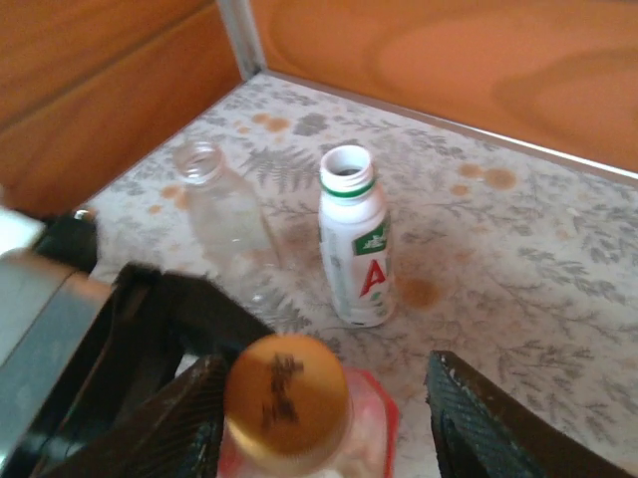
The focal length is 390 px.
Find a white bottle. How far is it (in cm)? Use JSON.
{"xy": [353, 209], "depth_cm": 27.8}
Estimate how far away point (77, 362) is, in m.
0.081
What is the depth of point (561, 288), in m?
0.396
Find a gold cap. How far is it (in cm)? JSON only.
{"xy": [286, 398], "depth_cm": 8.5}
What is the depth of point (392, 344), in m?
0.390
